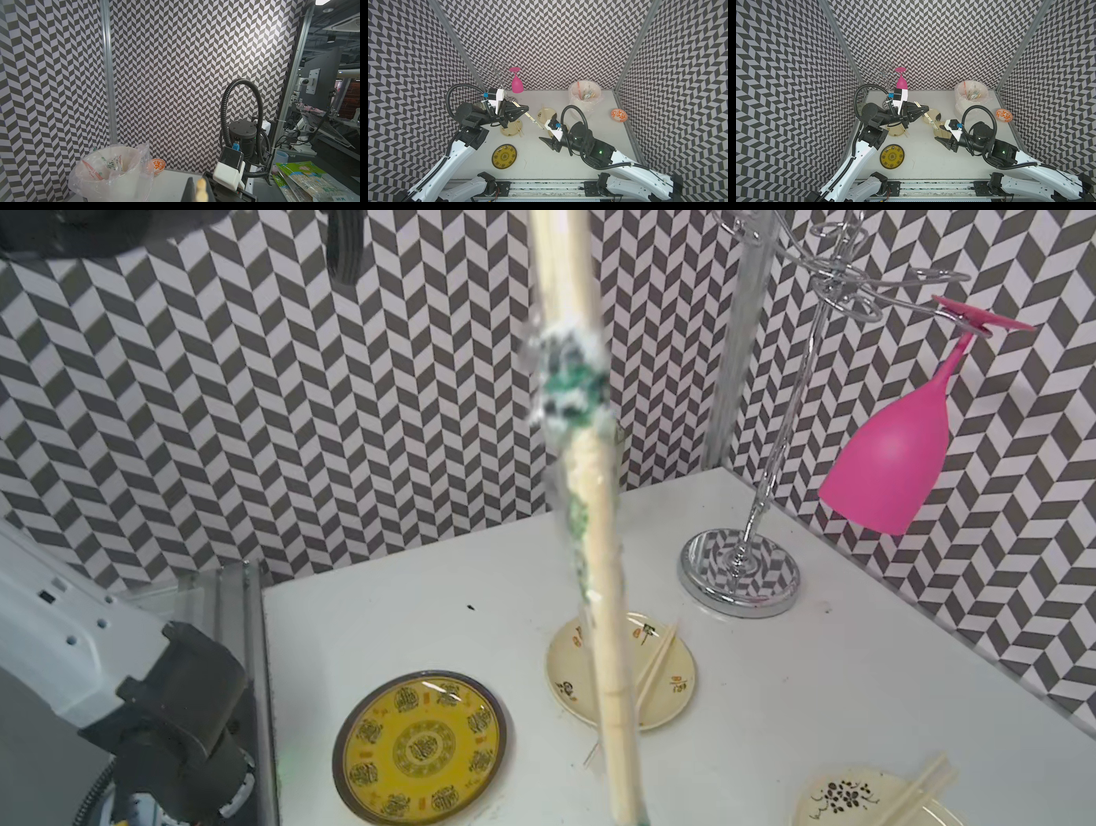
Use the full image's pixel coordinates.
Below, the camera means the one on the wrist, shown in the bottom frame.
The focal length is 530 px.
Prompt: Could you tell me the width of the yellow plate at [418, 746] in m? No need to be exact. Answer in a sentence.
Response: The estimated width of the yellow plate at [418, 746] is 0.16m.

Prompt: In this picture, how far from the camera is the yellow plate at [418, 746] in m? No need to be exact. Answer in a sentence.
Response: The picture puts the yellow plate at [418, 746] at a depth of 0.49m.

